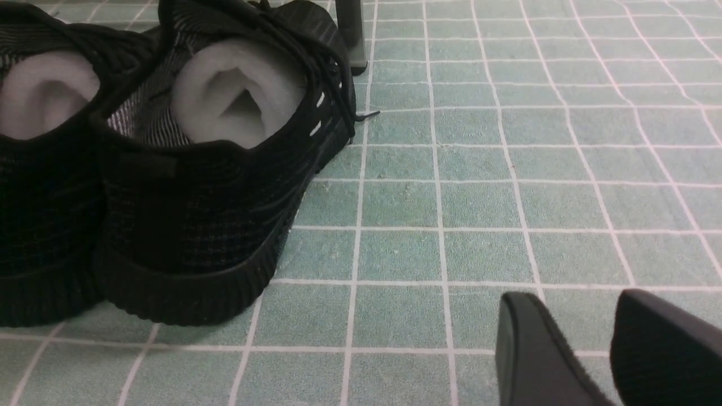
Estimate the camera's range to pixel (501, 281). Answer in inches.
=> 10.5 inches
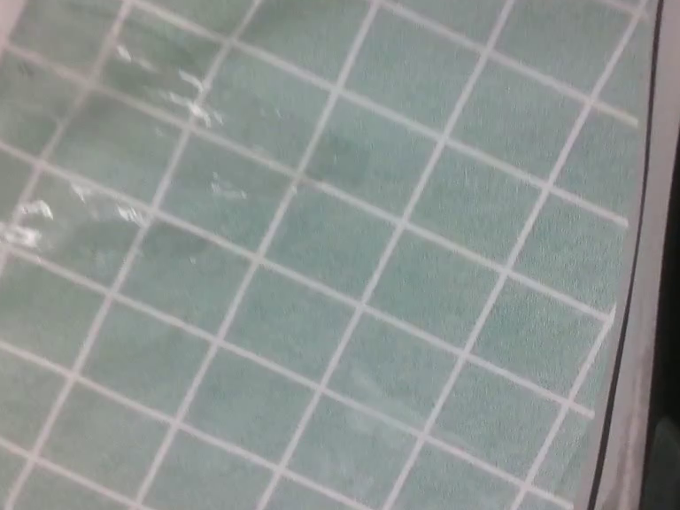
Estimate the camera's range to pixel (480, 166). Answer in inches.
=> 12.8 inches
